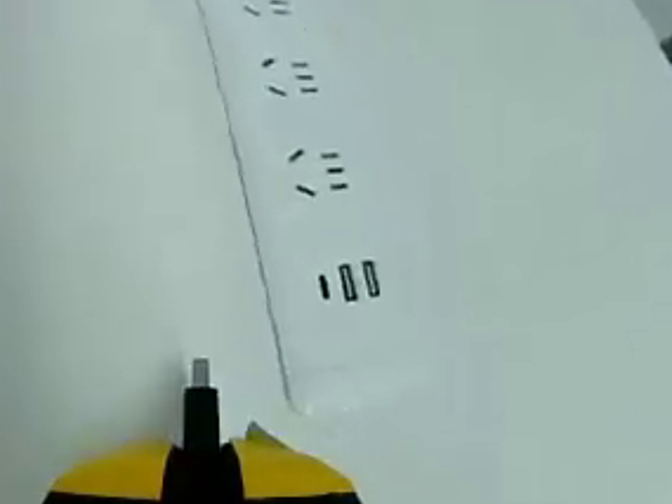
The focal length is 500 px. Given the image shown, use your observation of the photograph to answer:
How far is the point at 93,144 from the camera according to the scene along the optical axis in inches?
5.55

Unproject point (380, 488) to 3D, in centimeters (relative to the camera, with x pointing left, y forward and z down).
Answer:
(-2.0, 15.9, 8.1)

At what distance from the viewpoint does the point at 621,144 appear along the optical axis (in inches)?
12.84

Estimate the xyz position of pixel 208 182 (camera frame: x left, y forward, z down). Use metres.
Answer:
(0.041, 0.158, -0.023)

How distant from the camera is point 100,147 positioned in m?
0.142

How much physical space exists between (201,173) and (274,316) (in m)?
0.053

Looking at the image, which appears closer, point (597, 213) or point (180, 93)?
point (180, 93)

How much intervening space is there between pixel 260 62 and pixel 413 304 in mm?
109

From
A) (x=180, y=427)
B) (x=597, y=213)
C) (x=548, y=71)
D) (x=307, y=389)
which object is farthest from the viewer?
(x=548, y=71)

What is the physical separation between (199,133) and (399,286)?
0.090m

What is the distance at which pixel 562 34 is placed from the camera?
1.106 ft

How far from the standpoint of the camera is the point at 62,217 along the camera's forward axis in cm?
13.0

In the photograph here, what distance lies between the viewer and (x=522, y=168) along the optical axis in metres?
0.245

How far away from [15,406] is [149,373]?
4.0cm

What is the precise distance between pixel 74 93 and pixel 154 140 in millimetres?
32

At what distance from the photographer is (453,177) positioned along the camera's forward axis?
0.215 meters

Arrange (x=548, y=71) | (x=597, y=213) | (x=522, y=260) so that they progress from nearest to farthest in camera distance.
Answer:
1. (x=522, y=260)
2. (x=597, y=213)
3. (x=548, y=71)

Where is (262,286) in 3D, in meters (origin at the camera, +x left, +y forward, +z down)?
(0.023, 0.157, 0.011)

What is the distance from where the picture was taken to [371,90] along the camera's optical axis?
0.207 m

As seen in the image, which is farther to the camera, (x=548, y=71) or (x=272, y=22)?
(x=548, y=71)

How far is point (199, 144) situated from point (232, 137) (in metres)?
0.012

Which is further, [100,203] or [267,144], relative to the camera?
[267,144]

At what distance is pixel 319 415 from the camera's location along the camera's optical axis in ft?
0.508
